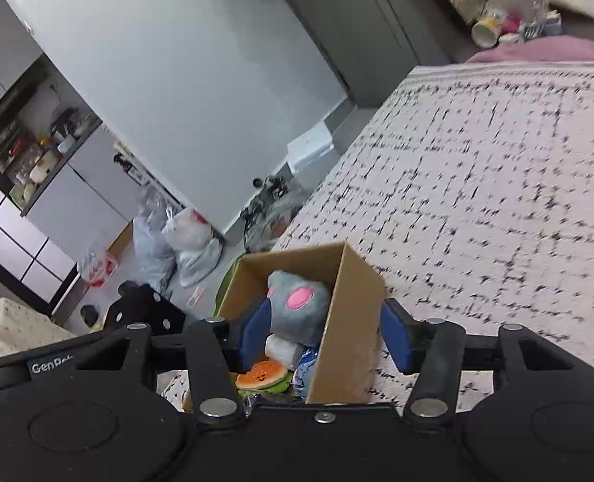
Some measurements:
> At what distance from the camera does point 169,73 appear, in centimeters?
Around 122.0 cm.
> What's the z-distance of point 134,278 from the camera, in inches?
Maybe 76.3 in.
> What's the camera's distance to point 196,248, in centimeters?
About 144.2 cm from the camera.
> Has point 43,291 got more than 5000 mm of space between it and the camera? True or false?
false
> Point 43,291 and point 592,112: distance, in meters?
Around 3.391 m, point to point.
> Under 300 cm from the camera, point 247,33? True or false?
true
